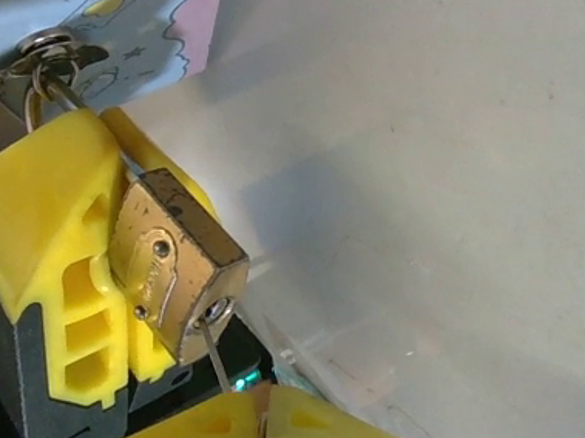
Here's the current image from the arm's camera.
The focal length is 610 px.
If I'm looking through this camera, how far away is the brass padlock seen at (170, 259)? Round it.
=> 4 inches
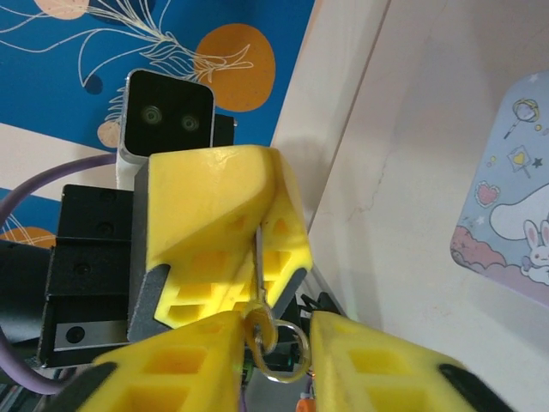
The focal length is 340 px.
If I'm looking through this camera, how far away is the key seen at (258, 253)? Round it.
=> 3 inches
